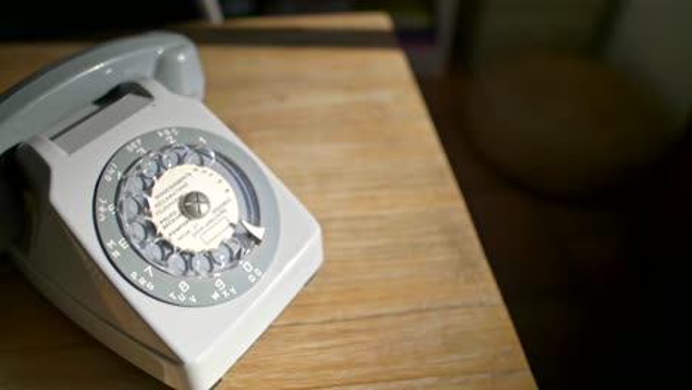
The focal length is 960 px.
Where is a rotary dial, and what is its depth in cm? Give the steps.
Location: (184, 216)
Edges: (124, 145), (244, 290)
Apparent size = sqrt((244 - 124)^2 + (290 - 145)^2) = 188 px
True size ≈ 10.3 cm
Depth = focal length * true size / apparent size = 960 * 10.3 / 188 = 52.6 cm
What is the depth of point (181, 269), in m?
0.517
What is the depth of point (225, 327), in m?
0.504
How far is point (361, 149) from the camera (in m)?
0.655
